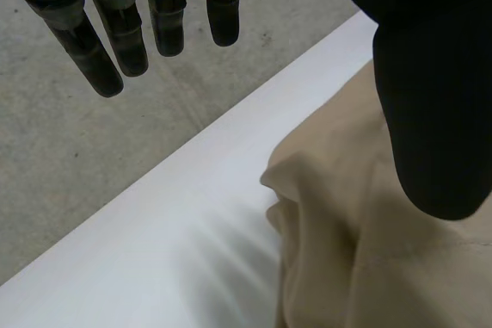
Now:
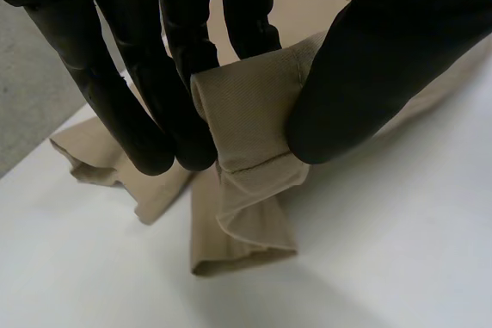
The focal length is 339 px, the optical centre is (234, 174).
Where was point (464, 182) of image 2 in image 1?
out of view
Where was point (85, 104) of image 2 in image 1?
[149, 171]
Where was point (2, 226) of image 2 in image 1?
[39, 295]
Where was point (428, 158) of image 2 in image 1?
out of view
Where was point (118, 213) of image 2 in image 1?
[143, 304]
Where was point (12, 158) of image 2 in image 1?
[73, 221]
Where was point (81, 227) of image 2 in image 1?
[104, 314]
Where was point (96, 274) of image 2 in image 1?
out of view
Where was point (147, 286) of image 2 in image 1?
out of view
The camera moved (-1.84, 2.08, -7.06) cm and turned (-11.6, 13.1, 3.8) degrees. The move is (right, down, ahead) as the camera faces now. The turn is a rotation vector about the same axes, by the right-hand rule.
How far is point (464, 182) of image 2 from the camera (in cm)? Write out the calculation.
In image 1: out of view, so can't triangulate
Depth ~ 24.2 cm
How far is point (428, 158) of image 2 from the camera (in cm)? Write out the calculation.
In image 1: out of view, so can't triangulate
Depth ~ 26.0 cm
